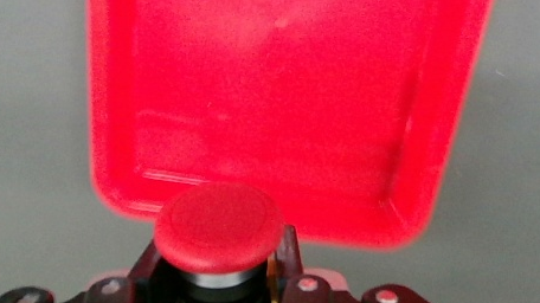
1. How wide is the red-capped button at (222, 227), so I know how far to open the claw? In mm, please.
40
2. please estimate depth for the red-capped button at (222, 227)
In mm, please.
145
